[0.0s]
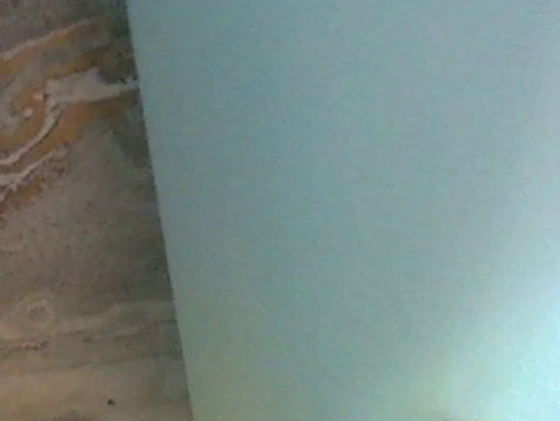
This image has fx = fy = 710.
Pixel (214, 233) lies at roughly 0.087 m from the camera.
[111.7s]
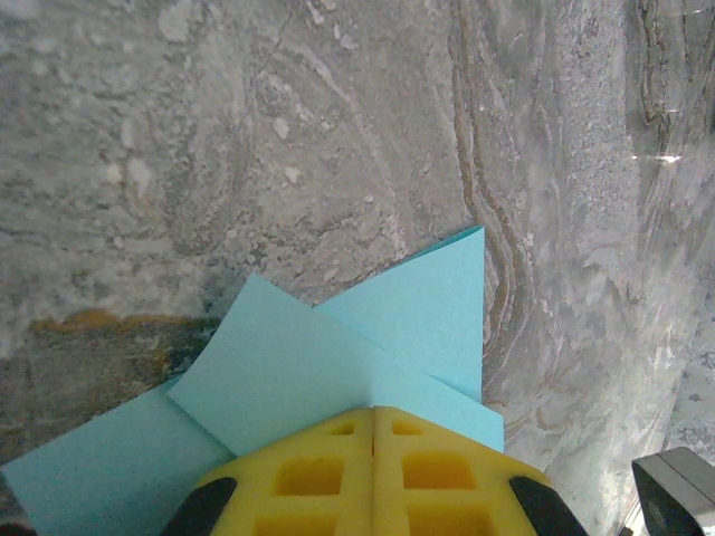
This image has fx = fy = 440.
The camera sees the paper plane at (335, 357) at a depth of 0.079 m.
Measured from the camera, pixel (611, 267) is 0.204 m away.
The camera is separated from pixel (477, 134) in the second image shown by 0.100 m.
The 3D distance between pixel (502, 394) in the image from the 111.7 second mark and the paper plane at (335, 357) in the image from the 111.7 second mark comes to 0.087 m.
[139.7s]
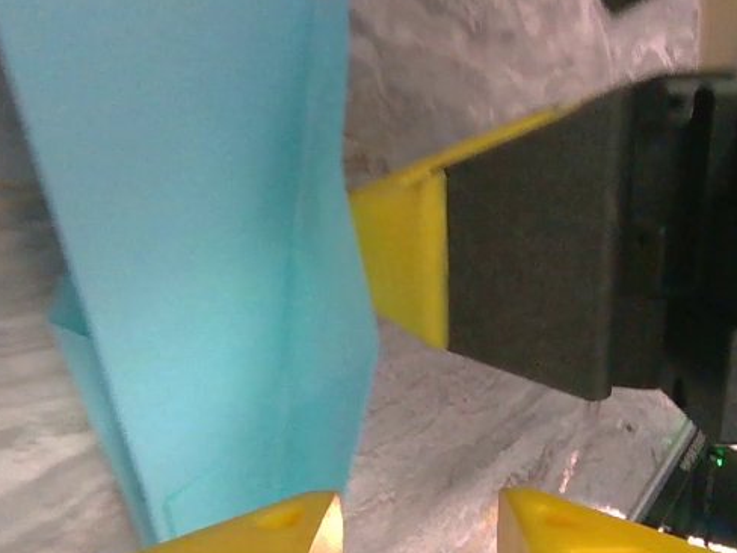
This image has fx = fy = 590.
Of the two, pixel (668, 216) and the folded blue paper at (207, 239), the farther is the folded blue paper at (207, 239).
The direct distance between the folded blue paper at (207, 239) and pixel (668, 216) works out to 0.101 m.
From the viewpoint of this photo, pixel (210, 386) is 0.144 m away.
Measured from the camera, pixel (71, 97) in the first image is 0.079 m away.
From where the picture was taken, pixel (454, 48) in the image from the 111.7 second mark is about 0.087 m away.
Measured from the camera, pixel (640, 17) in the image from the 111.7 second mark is 0.156 m away.
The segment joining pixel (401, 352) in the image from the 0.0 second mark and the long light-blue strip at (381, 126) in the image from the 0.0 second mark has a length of 0.033 m.
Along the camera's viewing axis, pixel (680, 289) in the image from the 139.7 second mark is 0.112 m out.
